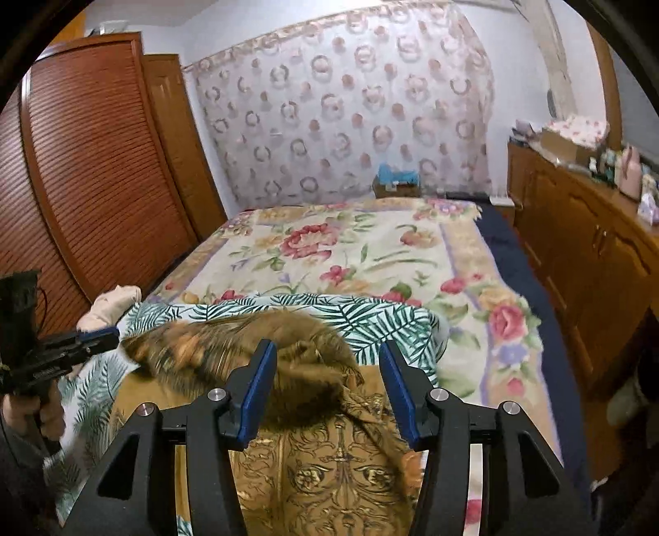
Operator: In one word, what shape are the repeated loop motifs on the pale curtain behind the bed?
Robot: Rings
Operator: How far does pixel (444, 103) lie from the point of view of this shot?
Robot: 125.1 centimetres or so.
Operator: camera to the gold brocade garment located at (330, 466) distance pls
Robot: Around 13.6 centimetres.
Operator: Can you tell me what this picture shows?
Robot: It shows a bedroom seen through a wide-angle camera, with a black and blue gripper in front of a bed covered in floral bedding, a gold patterned cloth and a brown furry-looking item, with wooden furniture on both sides.
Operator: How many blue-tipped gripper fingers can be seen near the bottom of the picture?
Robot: There are two blue-tipped gripper fingers.
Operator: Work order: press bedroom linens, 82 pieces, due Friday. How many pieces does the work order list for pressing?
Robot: The work order lists 82 pieces.
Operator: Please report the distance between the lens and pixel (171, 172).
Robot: That's 106.1 centimetres.
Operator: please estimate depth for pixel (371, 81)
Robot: Pixel (371, 81) sits about 130.7 centimetres away.
